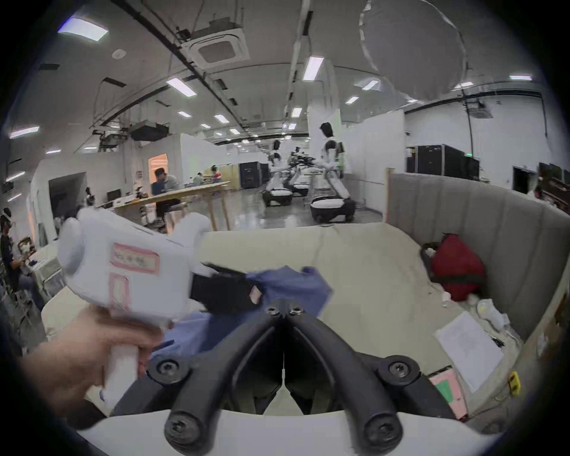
Question: Pixel <180, 164>: less than 4 m from camera? (Y/N)
Answer: N.

Question: How much distance lies between pixel <402, 257> and pixel <299, 221>, point to point?
Answer: My estimate is 2.20 m.

Question: Depth of pixel <239, 229> from the viewer?
Answer: 2.63 m.

